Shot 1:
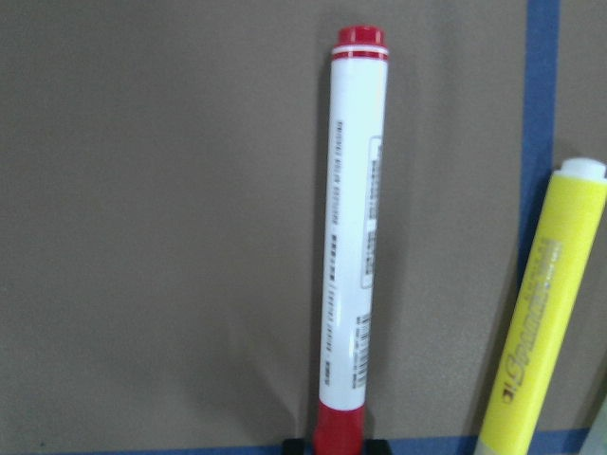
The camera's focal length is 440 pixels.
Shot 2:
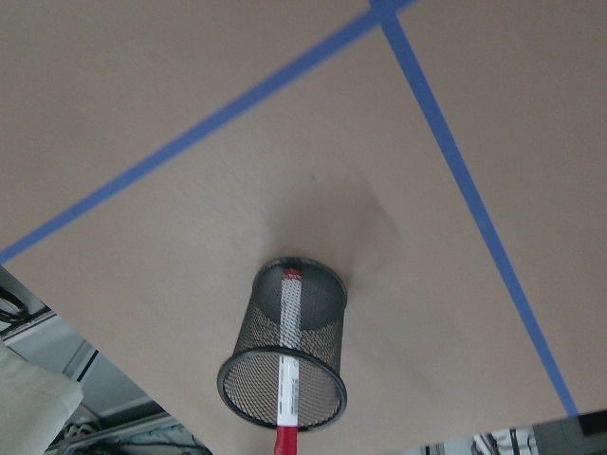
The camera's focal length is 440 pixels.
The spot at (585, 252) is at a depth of 33.2 centimeters.
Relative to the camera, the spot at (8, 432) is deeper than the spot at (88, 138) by 50.3 centimeters.
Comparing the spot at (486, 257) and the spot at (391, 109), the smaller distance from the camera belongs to the spot at (391, 109).
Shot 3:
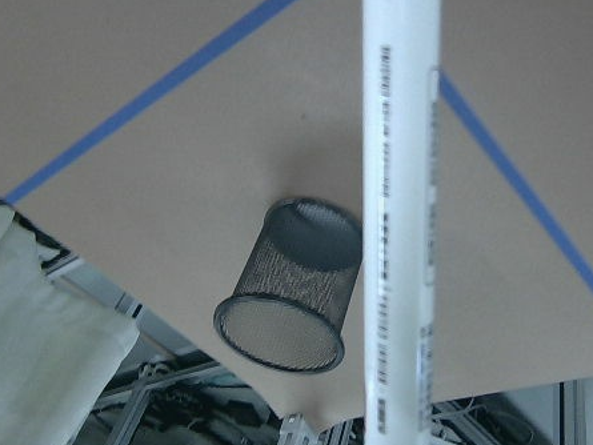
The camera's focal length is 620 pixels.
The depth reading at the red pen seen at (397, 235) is 11.5 centimeters.
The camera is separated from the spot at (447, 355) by 58.2 centimeters.
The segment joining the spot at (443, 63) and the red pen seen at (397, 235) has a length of 26.5 centimeters.
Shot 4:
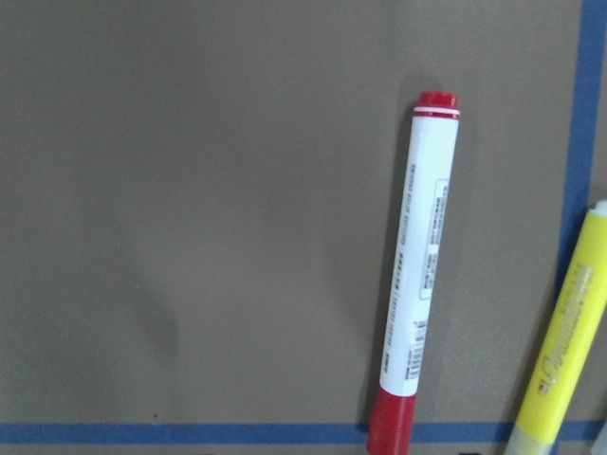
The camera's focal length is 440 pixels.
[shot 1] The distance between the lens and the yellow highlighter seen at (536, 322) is 13.7 centimeters.
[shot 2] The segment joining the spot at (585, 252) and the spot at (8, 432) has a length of 101.5 centimeters.
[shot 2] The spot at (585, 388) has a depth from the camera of 40.5 centimeters.
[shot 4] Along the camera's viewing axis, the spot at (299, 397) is 19.1 centimeters out.
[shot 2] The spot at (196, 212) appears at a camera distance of 36.6 centimeters.
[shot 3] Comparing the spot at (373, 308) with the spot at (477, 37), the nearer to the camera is the spot at (373, 308).
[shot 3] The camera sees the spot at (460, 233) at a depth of 45.9 centimeters.
